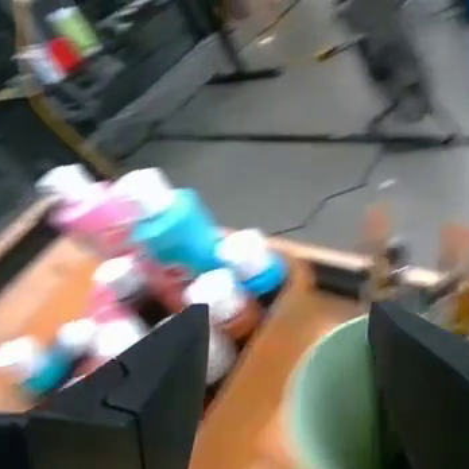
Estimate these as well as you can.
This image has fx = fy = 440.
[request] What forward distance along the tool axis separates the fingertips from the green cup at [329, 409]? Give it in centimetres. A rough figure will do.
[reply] 7
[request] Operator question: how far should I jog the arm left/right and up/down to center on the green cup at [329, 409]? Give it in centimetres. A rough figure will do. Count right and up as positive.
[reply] +2, -9
